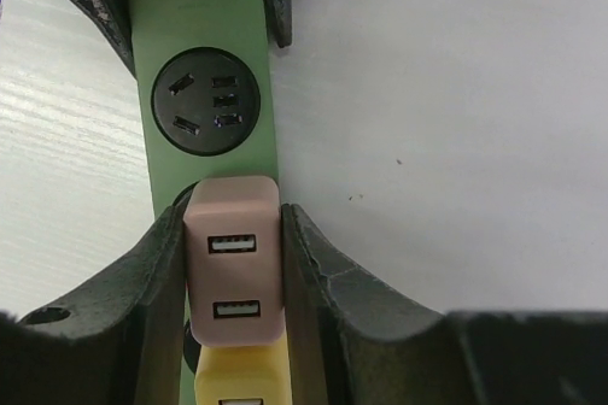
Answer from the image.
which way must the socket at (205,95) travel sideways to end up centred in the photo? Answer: right
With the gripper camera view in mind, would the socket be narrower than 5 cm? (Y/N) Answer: Y
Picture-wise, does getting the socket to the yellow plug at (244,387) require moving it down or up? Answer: down
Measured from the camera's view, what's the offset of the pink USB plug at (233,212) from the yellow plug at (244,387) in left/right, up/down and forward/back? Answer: left 0.3 cm, up 5.1 cm and back 1.2 cm
